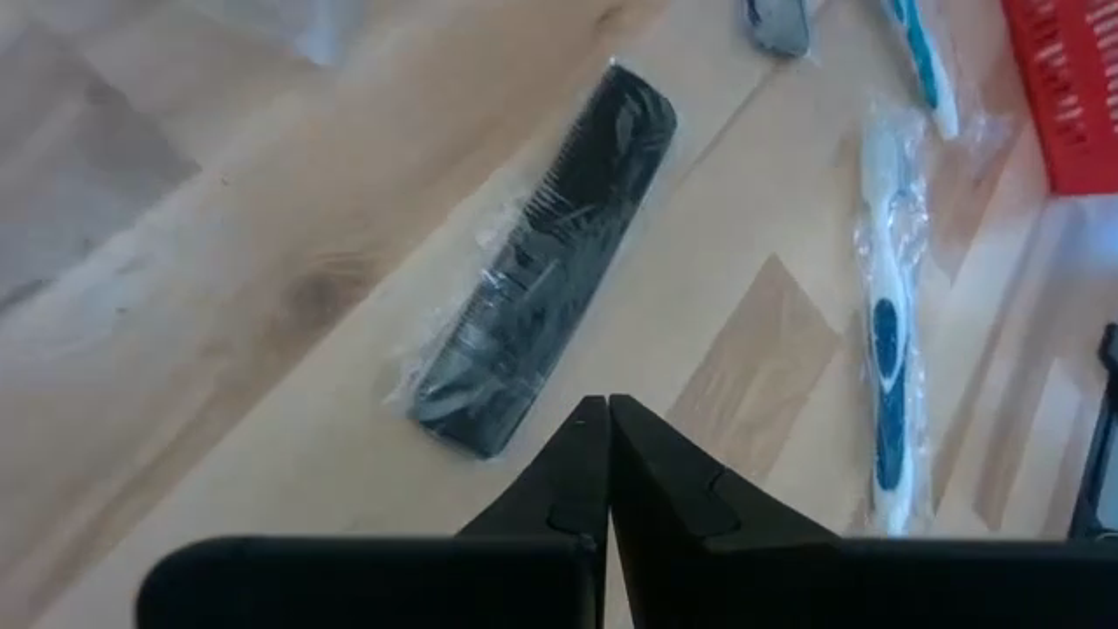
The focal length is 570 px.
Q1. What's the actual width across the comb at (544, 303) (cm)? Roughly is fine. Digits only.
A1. 3

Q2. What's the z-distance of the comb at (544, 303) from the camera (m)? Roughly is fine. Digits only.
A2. 0.16

